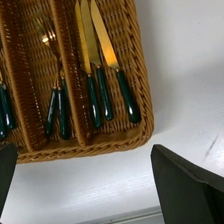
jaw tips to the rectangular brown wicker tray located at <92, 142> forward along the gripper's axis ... 118 mm
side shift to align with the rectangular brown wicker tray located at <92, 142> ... right: 6 mm
